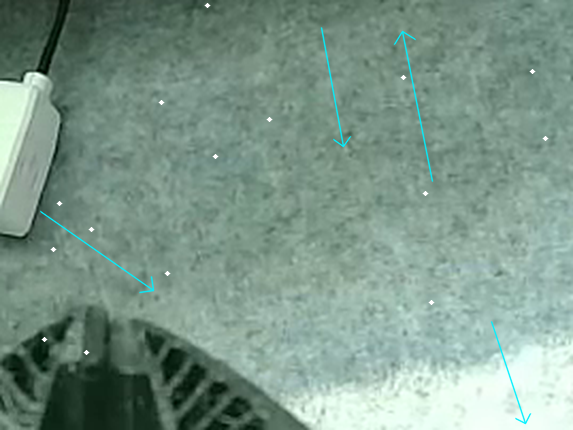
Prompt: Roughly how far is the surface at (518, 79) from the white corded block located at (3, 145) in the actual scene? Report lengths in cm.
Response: 18.0 cm

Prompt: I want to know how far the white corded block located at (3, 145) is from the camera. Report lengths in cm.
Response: 31.9 cm

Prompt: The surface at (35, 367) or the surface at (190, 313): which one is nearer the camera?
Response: the surface at (35, 367)

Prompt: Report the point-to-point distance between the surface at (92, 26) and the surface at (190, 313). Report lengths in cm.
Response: 12.1 cm

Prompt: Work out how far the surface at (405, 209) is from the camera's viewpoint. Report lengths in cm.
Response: 33.2 cm

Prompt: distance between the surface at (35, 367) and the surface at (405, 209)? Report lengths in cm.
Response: 22.7 cm

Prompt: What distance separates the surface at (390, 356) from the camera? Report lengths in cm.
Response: 31.6 cm

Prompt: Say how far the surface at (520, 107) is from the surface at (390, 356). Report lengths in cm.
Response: 9.8 cm

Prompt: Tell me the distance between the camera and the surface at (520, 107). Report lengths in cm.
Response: 34.1 cm

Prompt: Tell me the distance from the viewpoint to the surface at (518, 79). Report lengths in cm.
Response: 34.4 cm

